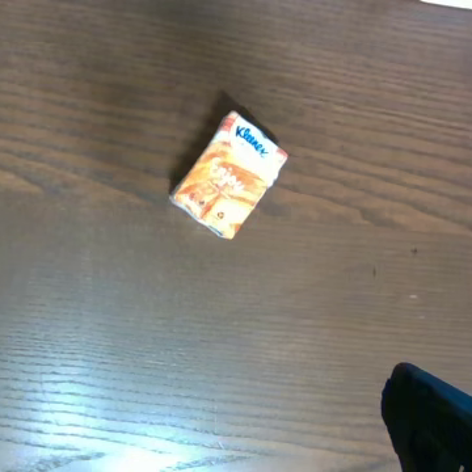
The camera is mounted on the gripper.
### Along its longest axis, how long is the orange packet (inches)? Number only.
3.0

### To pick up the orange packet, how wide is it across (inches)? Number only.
2.0

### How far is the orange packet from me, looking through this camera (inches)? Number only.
11.4

